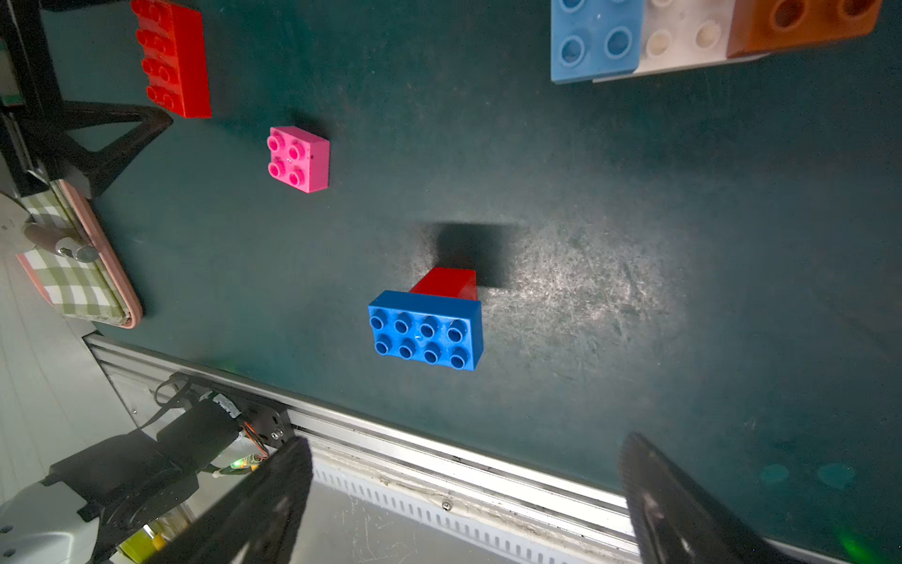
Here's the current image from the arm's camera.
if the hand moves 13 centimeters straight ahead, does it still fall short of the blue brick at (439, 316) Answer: No
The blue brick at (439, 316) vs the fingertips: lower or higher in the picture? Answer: Higher
